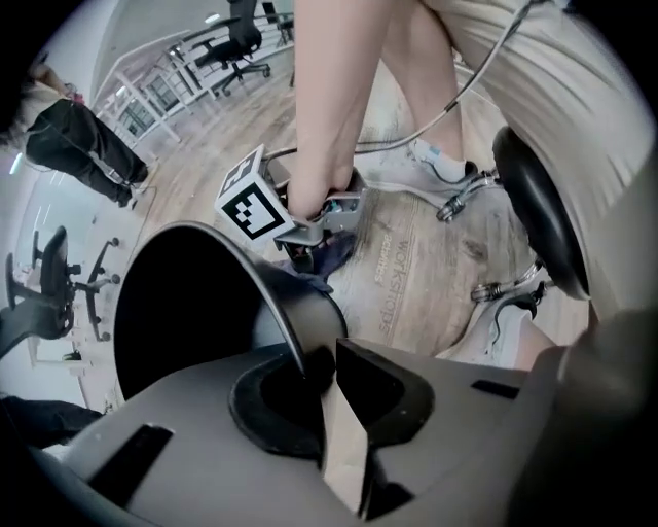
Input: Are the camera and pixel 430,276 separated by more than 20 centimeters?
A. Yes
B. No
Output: A.
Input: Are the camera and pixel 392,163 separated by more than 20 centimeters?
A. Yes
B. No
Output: A.
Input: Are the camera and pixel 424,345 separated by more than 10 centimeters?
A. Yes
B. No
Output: A.
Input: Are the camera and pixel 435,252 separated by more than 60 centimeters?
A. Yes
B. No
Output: B.
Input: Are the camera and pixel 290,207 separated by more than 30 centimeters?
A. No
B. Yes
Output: A.
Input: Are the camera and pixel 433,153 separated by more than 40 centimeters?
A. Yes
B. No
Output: B.
